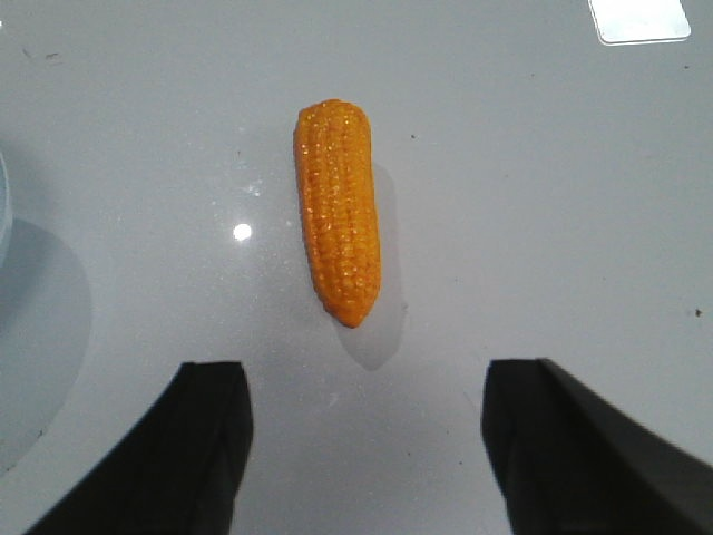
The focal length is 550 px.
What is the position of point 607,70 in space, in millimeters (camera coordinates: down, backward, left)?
(-121, -364, -167)

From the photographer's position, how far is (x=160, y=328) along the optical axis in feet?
0.997

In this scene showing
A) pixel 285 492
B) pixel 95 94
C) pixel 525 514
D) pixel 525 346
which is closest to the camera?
pixel 525 514

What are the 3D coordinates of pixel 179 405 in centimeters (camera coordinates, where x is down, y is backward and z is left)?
(2.6, -9.6, 3.0)

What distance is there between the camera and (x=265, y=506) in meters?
0.259

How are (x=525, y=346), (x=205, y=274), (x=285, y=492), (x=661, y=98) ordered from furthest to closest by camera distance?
1. (x=661, y=98)
2. (x=205, y=274)
3. (x=525, y=346)
4. (x=285, y=492)

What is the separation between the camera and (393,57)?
383 millimetres

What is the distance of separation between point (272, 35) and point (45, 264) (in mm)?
219

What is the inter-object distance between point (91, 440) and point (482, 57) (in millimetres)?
332

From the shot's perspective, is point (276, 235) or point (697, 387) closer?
point (697, 387)

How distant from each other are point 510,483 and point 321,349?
0.202 metres

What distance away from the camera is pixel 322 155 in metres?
0.297

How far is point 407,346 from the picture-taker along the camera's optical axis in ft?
0.949

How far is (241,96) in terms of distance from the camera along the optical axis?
377 millimetres

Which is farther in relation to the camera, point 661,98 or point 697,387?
point 661,98

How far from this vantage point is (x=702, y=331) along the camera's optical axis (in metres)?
0.282

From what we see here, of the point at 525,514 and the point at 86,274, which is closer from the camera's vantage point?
the point at 525,514

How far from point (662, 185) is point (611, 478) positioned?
293 millimetres

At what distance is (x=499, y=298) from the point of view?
0.976 feet

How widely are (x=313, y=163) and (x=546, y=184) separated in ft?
0.459

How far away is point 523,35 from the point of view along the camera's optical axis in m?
0.384

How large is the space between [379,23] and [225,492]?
0.372 metres

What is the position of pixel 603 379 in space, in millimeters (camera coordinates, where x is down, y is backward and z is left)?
(62, -274, -124)
